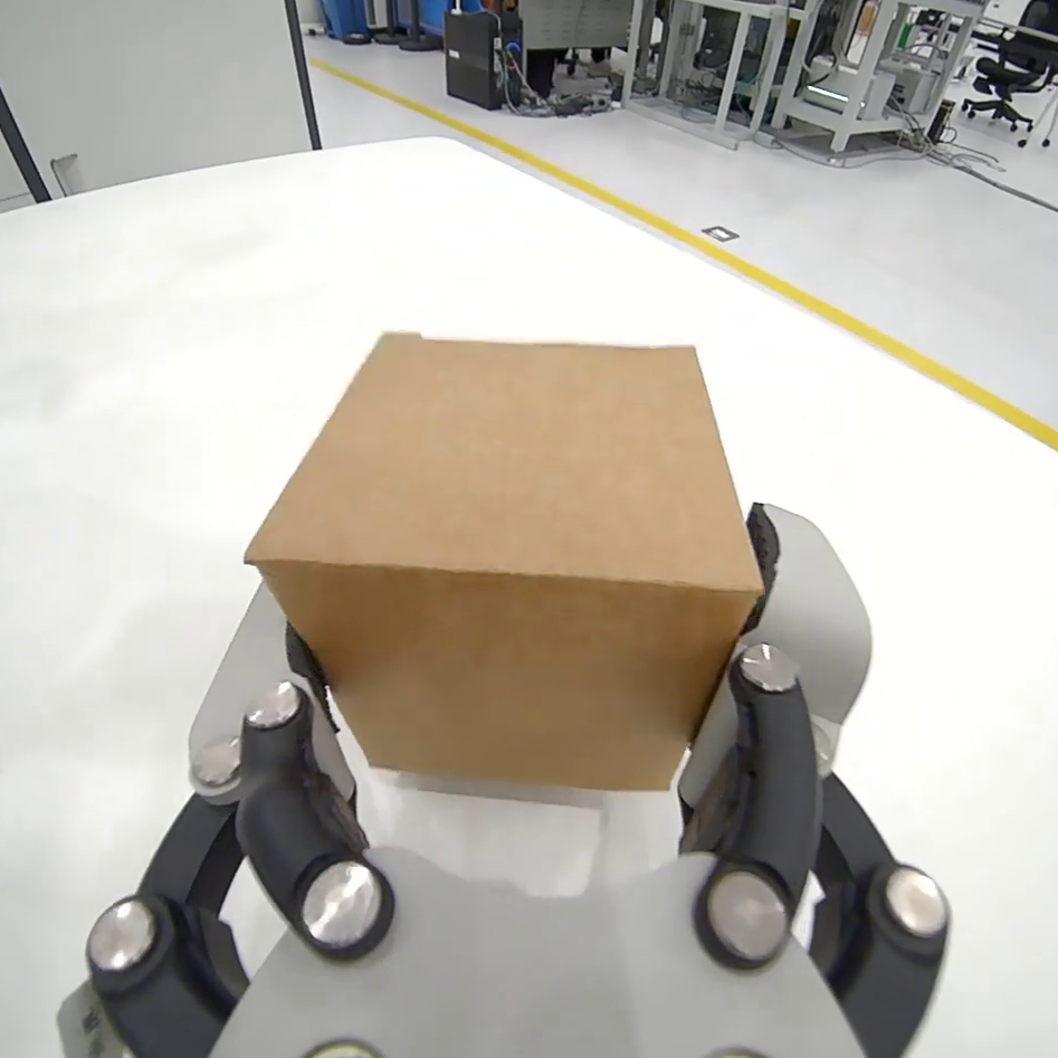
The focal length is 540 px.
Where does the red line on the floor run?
The line on the floor is yellow, not red, and it runs diagonally beyond the white surface.
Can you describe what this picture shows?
A grey and black robotic gripper holds a plain cardboard box over a white surface, with a workshop or lab area in the background.
How wide do my fingers need to spread to hold the small brown carton located at (511, 533)? Report lengths in metres.
about 0.078 m
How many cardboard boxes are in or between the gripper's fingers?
There is one cardboard box between the fingers.
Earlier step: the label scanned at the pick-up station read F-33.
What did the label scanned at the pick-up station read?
It read F-33.
